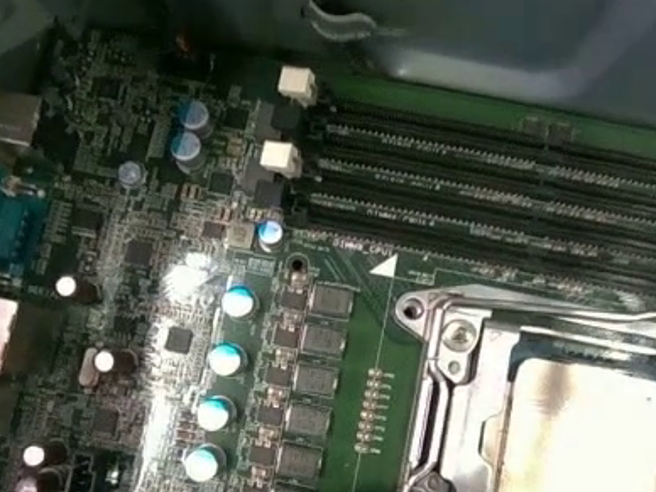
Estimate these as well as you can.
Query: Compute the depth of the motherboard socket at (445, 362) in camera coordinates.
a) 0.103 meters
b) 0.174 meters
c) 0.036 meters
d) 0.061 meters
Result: b
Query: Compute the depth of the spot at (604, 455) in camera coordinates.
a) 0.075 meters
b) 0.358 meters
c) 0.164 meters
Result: c
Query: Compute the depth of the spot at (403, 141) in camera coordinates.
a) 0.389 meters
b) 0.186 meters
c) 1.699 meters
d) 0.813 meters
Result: b
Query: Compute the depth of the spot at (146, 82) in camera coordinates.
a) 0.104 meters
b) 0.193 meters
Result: b
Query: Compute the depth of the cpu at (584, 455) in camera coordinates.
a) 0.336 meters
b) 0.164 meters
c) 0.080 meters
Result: b
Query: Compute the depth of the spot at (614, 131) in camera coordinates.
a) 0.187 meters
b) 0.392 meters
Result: a
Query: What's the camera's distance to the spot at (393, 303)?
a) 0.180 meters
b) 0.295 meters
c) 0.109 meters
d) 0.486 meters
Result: a
